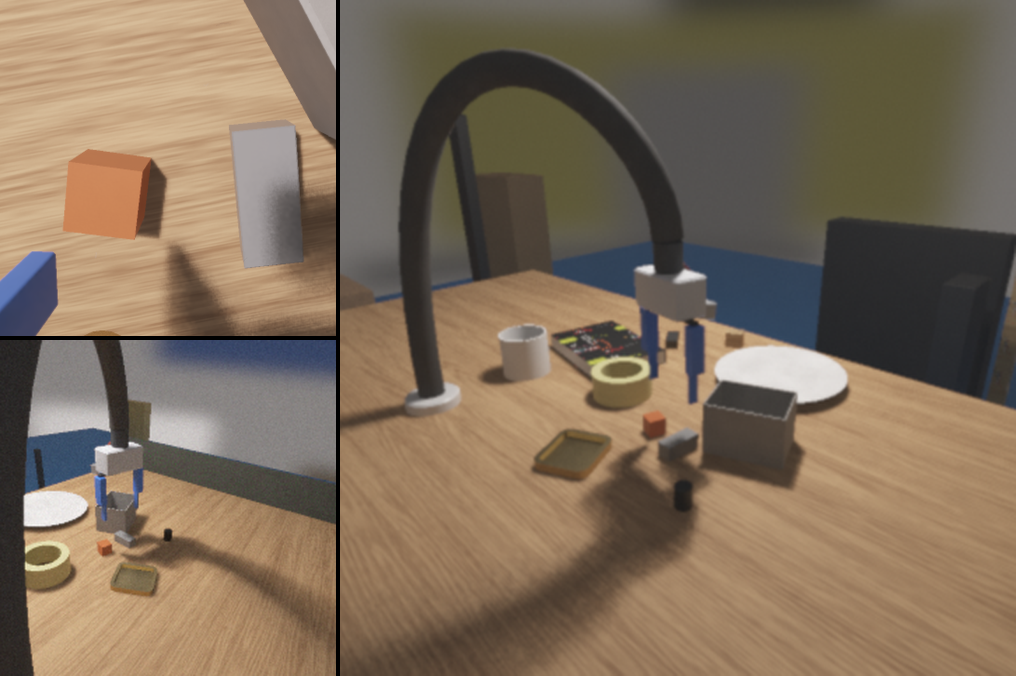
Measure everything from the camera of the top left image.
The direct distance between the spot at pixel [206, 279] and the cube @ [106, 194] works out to three inches.
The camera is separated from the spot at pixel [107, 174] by seven inches.
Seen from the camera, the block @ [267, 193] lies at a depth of seven inches.
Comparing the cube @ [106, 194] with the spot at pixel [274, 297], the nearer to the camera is the cube @ [106, 194].
